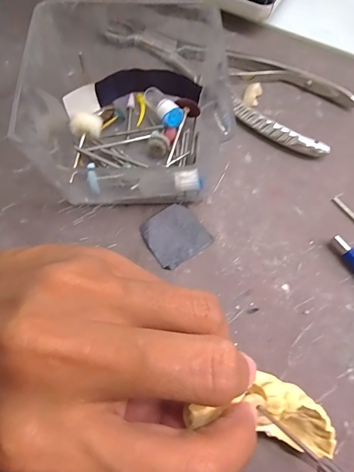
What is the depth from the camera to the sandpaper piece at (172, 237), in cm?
18.1
